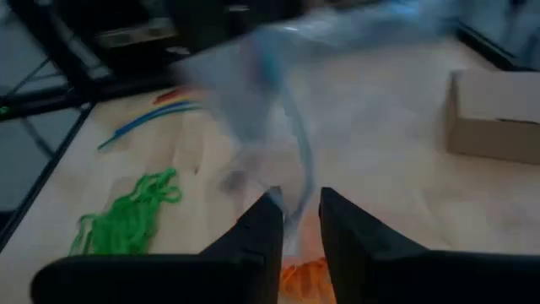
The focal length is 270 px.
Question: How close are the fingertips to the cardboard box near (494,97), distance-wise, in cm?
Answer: Looks like 31.9 centimeters.

